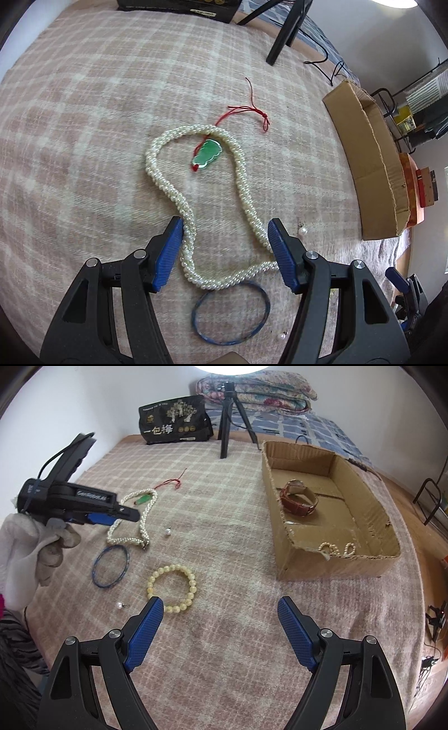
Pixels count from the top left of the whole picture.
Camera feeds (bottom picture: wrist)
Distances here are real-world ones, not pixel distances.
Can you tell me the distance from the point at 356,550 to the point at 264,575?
0.477 feet

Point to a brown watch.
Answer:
[299,501]

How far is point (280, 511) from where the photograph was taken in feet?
0.507

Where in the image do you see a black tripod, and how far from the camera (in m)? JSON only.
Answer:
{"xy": [226, 422], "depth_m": 0.317}

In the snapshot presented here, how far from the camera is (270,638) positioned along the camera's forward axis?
15.1cm

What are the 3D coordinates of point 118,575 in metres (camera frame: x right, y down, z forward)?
(-0.136, 0.031, 0.200)

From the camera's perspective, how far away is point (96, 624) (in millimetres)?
164

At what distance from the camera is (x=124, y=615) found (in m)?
0.171

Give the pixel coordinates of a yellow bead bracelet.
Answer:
[174,584]

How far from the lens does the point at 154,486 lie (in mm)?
306

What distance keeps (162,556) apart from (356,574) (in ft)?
0.787

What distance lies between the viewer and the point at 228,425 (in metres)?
0.322

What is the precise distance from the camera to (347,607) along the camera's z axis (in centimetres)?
15.7

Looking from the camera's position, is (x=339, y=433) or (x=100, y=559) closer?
(x=100, y=559)

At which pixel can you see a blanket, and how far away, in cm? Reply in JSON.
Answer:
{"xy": [219, 562], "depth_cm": 20.3}

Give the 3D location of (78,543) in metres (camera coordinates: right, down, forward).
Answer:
(-0.186, -0.011, 0.168)

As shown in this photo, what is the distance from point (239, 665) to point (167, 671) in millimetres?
72

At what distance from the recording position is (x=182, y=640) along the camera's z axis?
0.156m

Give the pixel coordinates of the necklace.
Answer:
[143, 530]

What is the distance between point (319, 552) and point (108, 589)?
0.243 meters

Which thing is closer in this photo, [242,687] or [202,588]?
[242,687]

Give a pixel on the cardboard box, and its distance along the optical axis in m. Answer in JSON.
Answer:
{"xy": [336, 562], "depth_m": 0.130}

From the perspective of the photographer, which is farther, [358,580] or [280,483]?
[280,483]
